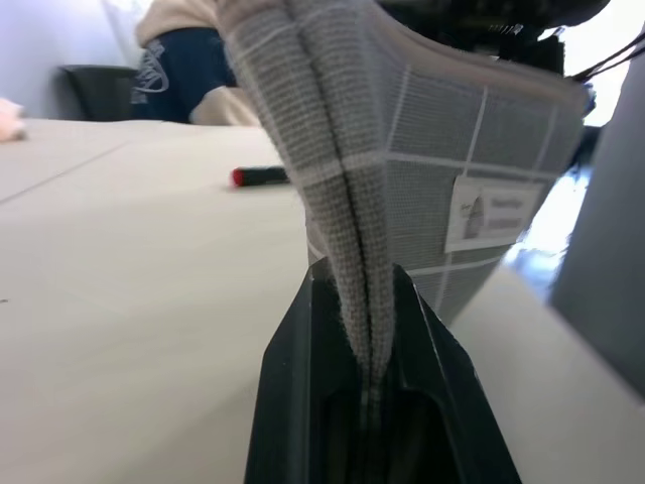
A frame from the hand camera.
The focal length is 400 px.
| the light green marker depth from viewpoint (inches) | Not in this picture |
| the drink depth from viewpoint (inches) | Not visible |
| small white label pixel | (490, 209) |
